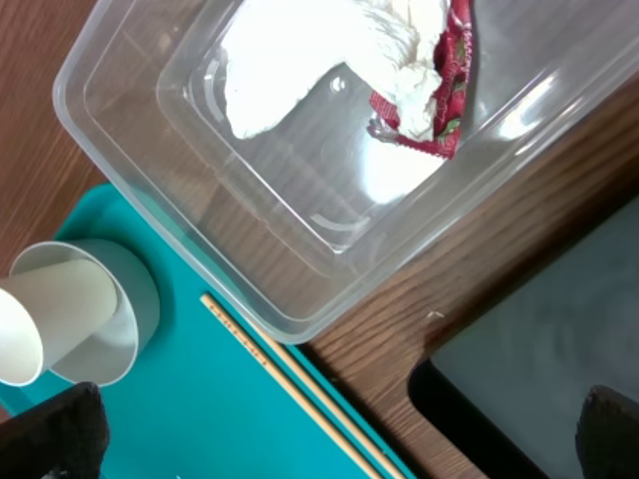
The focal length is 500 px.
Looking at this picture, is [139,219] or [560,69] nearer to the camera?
[560,69]

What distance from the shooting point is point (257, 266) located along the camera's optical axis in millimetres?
371

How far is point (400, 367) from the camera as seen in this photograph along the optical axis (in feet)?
1.182

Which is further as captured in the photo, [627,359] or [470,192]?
[627,359]

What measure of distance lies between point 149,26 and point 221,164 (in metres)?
0.104

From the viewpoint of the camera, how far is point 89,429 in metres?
0.091

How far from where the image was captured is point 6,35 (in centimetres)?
38.1

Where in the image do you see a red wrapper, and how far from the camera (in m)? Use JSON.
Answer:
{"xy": [454, 66], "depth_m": 0.250}

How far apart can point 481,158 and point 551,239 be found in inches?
2.61

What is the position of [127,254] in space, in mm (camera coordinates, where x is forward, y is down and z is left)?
(396, 12, 152)

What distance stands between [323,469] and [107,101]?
32.3 cm

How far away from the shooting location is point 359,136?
0.312 metres

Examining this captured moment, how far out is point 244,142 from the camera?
1.114 ft

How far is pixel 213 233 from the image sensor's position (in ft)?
1.227

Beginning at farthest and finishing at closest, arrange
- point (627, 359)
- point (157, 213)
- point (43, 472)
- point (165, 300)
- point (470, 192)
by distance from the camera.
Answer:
point (165, 300)
point (627, 359)
point (157, 213)
point (470, 192)
point (43, 472)

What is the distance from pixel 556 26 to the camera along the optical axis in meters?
0.260

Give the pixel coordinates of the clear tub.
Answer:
(133,128)

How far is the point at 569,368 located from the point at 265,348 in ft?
0.714

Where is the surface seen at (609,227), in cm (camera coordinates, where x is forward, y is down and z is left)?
(28.0, -0.7, -17.0)
